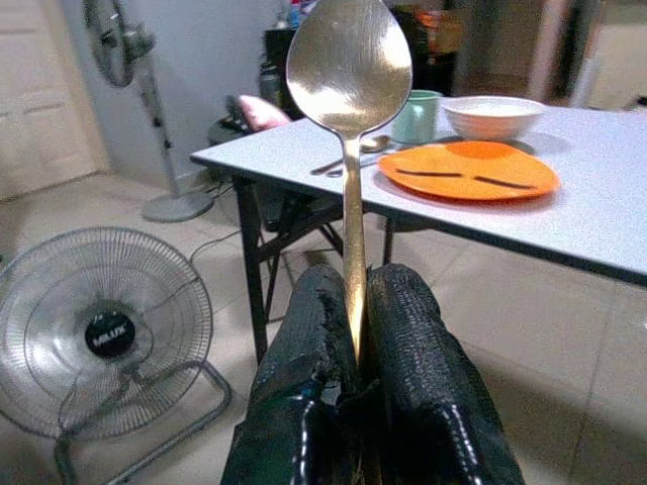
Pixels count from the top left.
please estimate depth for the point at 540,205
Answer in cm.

It's about 46.1 centimeters away.

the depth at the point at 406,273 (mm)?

The depth is 88 millimeters.

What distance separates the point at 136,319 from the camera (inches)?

It's 33.6 inches away.

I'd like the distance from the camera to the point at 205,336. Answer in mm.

Roughly 951 millimeters from the viewpoint.

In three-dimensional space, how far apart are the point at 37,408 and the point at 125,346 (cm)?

approx 18.0 centimeters

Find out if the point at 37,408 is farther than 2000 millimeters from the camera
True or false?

False

